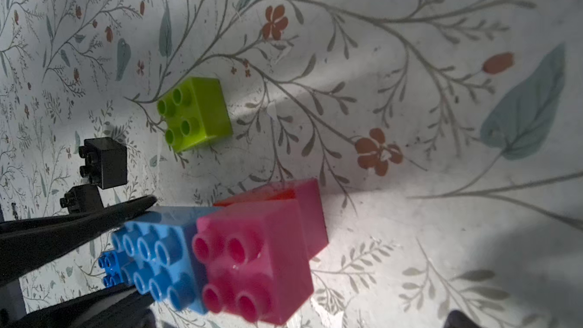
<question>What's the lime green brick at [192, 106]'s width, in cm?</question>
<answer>3.5 cm.</answer>
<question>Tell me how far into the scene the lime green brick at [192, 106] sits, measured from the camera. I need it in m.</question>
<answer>0.155 m.</answer>
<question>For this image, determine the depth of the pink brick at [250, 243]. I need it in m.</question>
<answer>0.089 m.</answer>
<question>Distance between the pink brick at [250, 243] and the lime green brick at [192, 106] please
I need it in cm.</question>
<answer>9.3 cm.</answer>
